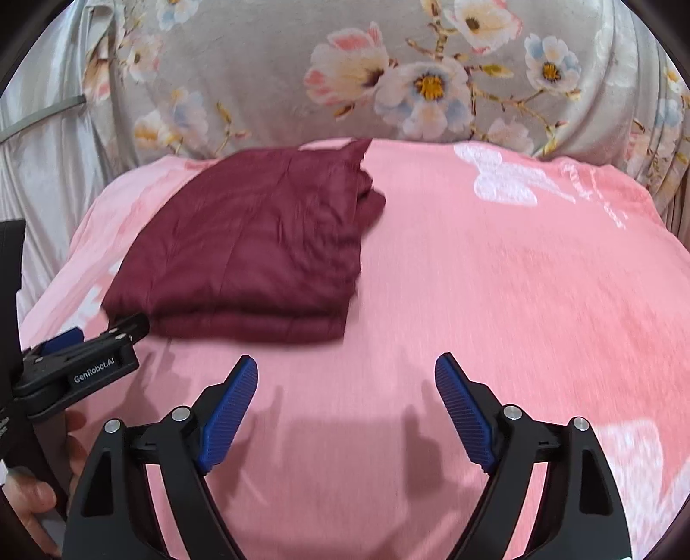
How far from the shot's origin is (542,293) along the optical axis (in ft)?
0.589

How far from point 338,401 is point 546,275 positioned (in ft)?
0.691

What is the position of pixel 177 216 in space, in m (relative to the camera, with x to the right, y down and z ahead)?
(-0.166, -0.070, 0.217)

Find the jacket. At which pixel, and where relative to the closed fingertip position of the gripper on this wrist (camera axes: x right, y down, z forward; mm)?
(258, 250), offset (-58, -61, 35)

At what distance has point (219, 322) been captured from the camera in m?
0.168

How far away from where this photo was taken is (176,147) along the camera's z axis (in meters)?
0.565

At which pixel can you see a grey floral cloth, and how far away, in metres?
(388, 64), 0.391 metres

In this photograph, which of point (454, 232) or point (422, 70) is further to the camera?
point (422, 70)

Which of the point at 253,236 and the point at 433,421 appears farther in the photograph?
the point at 253,236

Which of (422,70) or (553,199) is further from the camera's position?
(422,70)

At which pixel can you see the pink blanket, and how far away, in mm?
(517, 280), 196 mm

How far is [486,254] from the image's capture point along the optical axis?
0.229 m

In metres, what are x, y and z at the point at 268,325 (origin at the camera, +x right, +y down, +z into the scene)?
(-0.049, 0.024, 0.163)

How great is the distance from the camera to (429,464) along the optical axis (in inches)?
4.19

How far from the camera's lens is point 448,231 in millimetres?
265

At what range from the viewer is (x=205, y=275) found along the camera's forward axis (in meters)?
0.156

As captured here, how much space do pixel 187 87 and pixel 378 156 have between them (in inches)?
20.10

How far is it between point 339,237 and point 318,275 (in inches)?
1.12

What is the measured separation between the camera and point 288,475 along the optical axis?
11.0 centimetres

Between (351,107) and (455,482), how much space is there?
62.0 cm
